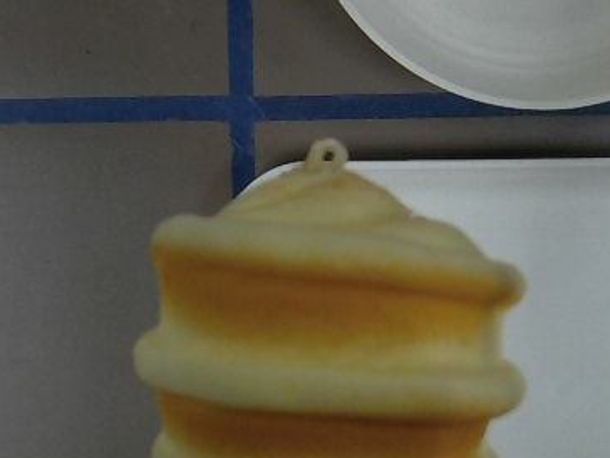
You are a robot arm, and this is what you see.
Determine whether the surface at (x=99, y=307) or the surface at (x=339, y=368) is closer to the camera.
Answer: The surface at (x=339, y=368)
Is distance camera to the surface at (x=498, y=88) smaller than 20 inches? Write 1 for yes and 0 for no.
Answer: 1
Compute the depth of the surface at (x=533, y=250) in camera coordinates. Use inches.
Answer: Around 13.5 inches
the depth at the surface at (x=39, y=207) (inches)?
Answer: Around 12.8 inches
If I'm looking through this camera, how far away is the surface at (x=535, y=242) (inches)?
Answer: Around 13.4 inches
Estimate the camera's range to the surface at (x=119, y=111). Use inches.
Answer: Around 12.5 inches
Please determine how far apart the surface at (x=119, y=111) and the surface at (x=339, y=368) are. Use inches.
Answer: Around 9.2 inches
